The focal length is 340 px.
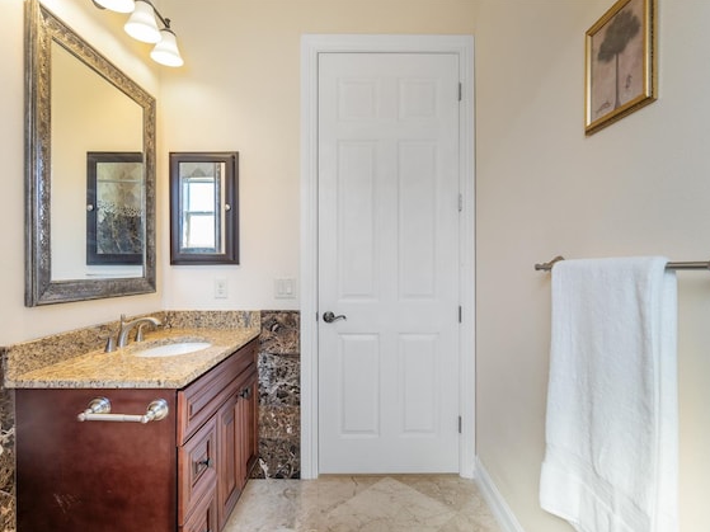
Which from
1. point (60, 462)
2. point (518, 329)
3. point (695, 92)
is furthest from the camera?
point (518, 329)

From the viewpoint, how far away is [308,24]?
6.47 feet

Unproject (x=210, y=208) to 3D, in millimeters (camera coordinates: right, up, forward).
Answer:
(-833, 331, 1968)

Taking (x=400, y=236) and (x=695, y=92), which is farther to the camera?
(x=400, y=236)

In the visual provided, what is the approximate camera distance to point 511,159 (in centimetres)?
153

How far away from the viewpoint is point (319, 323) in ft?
6.46

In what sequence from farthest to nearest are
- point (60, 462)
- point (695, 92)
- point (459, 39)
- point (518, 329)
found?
point (459, 39) → point (518, 329) → point (60, 462) → point (695, 92)

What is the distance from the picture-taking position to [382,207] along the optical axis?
1967mm

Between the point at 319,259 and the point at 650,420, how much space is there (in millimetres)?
1556

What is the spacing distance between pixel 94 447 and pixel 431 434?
1.60 m

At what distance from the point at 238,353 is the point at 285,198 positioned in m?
0.90

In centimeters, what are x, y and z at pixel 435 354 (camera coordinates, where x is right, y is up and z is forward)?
(47, -52, 198)

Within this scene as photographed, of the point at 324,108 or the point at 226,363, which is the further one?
the point at 324,108

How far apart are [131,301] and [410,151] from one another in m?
1.69

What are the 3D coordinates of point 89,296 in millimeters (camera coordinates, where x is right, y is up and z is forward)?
(-1107, -127, 1429)

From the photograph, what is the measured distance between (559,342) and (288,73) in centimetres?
194

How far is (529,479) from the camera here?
54.1 inches

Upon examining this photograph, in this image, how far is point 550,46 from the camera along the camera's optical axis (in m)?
1.23

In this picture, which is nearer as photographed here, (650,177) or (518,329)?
(650,177)

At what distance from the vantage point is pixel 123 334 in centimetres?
153

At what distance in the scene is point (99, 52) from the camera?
151 cm

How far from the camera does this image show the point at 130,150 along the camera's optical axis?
170cm

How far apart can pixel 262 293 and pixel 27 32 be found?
1385mm
